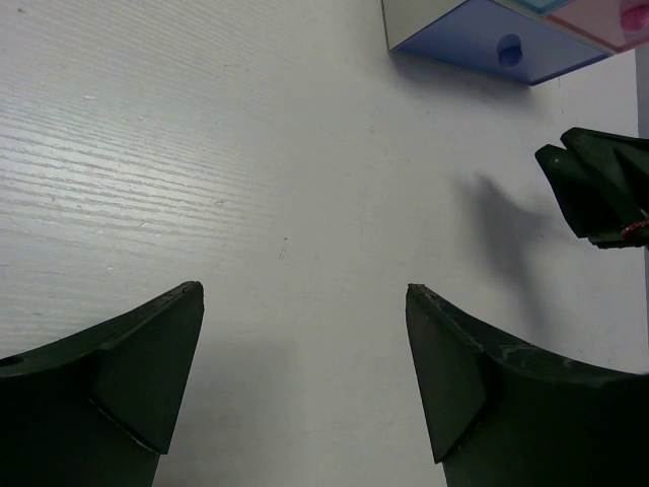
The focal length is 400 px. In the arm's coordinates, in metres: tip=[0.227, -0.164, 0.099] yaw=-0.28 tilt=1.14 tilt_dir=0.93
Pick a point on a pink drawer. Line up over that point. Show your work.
Pink drawer: pixel (616, 24)
Where the gripper would land: (211, 293)
Gap right in the image ≈ 0.266 m
Gap up in the image ≈ 0.207 m
Image right, in the arm's axes = (cos(yaw), sin(yaw)) = (cos(-0.28), sin(-0.28)) = (0.961, -0.276)
Image up, in the arm's axes = (-sin(yaw), cos(yaw)) = (0.276, 0.961)
Move = gap right * image right + gap up * image up = 0.266 * (0.961, -0.276) + 0.207 * (0.276, 0.961) = (0.313, 0.126) m
Goal = tip + move = (0.227, -0.164) + (0.313, 0.126) = (0.540, -0.038) m
Length of the move = sqrt(0.313^2 + 0.126^2) = 0.337 m
Lined up to begin with (within 0.02 m)? 0.337 >= 0.02, so no
